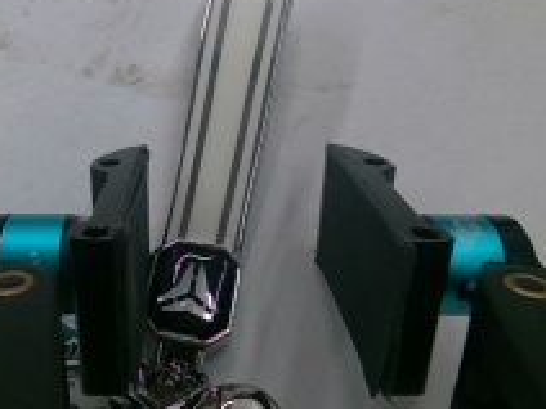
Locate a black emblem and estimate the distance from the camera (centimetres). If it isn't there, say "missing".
191,291, 9.7 cm

